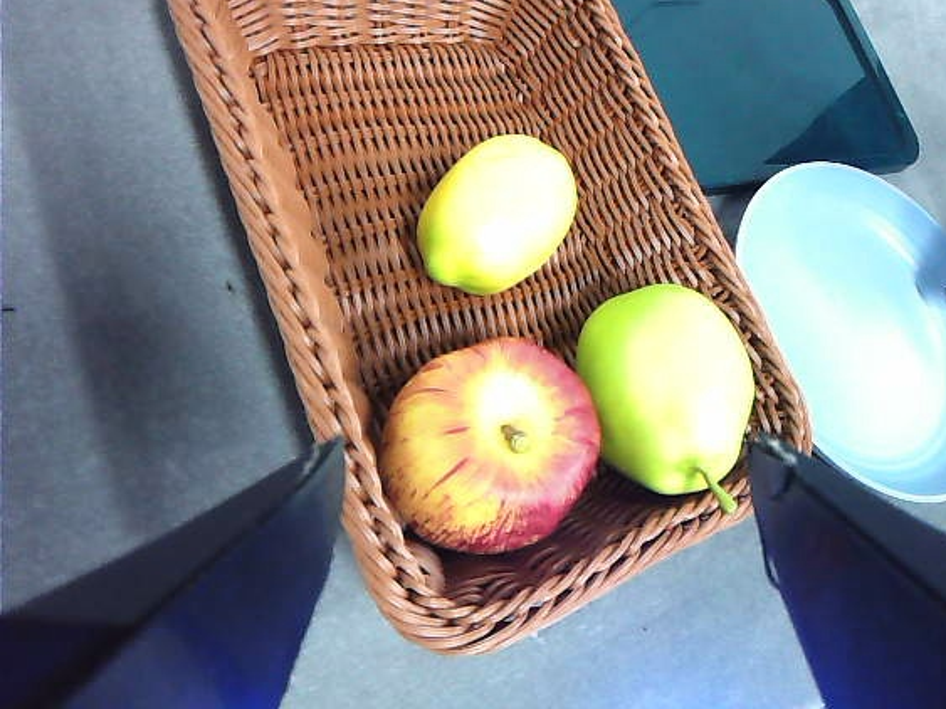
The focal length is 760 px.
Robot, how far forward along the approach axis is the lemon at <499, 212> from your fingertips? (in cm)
Roughly 17.7 cm ahead of the tips.

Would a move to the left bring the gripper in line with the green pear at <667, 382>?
no

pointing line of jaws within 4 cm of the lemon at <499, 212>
yes

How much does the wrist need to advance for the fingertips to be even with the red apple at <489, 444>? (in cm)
9.6 cm more.

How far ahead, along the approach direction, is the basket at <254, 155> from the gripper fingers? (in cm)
Estimated 14.8 cm.

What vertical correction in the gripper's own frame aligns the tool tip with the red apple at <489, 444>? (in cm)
The gripper's vertical error to the red apple at <489, 444>, expressed in its own frame, is 5.4 cm down.

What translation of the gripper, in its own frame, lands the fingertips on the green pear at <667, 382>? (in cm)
It's 4.3 cm right, 5.2 cm down and 13.7 cm forward in the gripper's frame.

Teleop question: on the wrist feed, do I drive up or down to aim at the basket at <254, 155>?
Head up to aim at the basket at <254, 155>.

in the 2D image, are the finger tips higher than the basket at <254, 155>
No.

